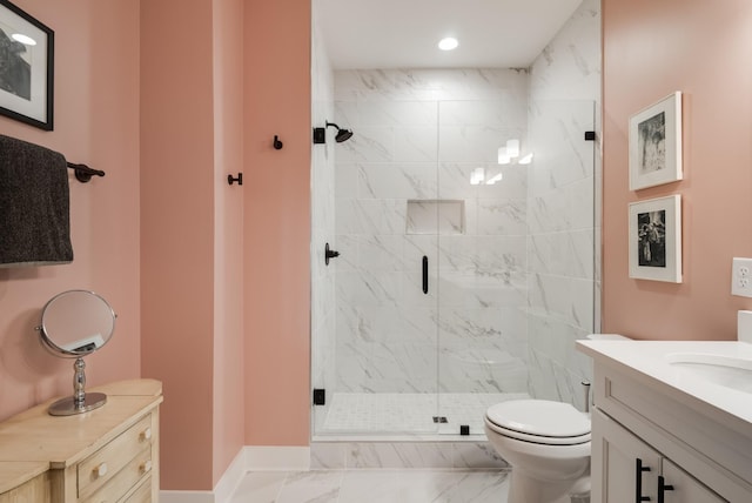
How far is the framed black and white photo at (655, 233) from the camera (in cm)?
165.1
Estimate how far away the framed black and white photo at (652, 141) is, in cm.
164.4
